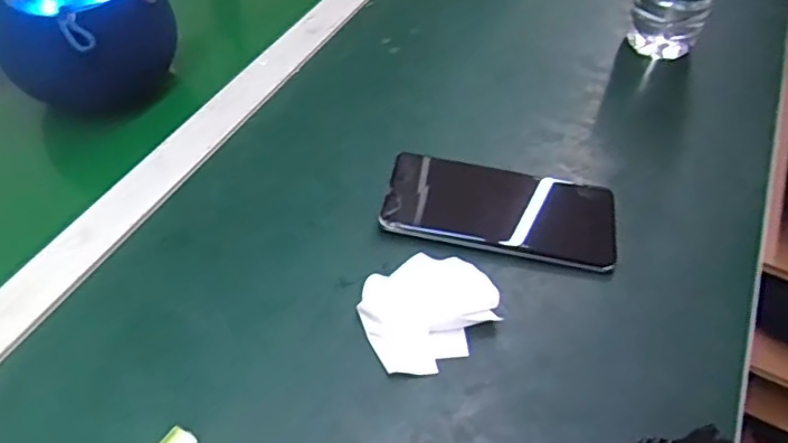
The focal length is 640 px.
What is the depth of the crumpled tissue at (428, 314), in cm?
39.7
